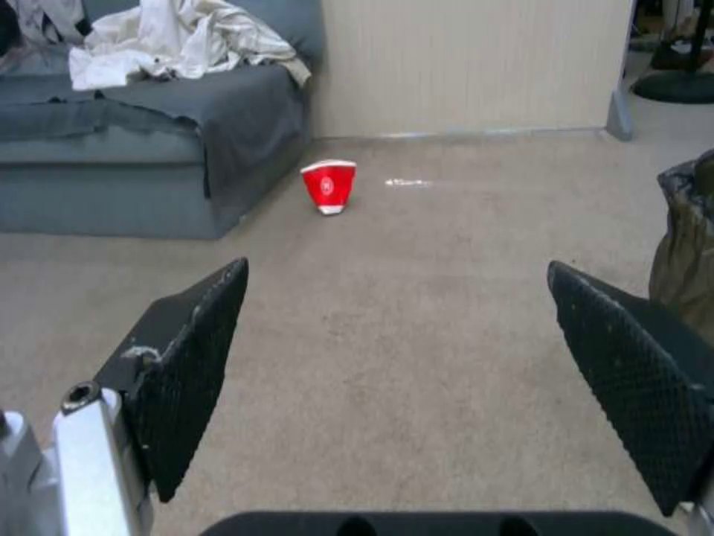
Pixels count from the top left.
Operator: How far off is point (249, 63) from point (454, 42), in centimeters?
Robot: 74.2 cm
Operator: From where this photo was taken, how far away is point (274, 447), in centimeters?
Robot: 46.2 cm
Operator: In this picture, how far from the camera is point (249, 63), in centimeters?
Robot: 116.5 cm
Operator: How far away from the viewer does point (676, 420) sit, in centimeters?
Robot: 7.7 cm
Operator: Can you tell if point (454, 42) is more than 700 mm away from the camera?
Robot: yes
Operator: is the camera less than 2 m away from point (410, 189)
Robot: yes
